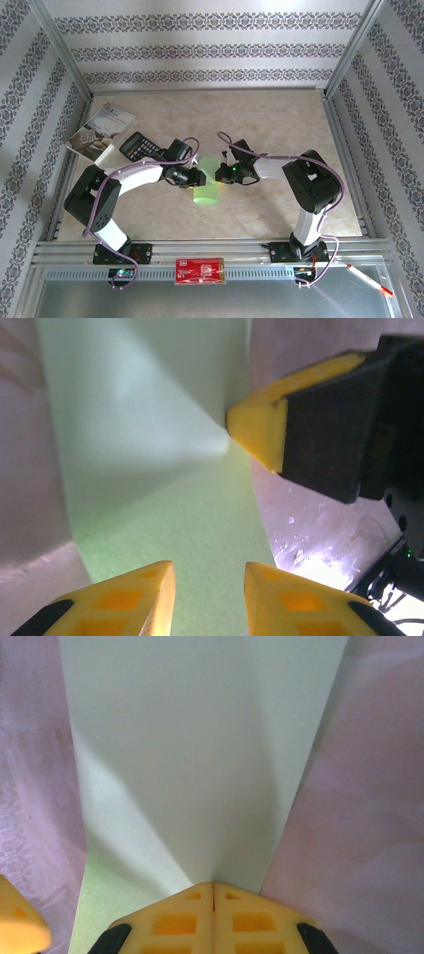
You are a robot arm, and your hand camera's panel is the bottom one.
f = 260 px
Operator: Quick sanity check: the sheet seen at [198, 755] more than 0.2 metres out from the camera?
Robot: no
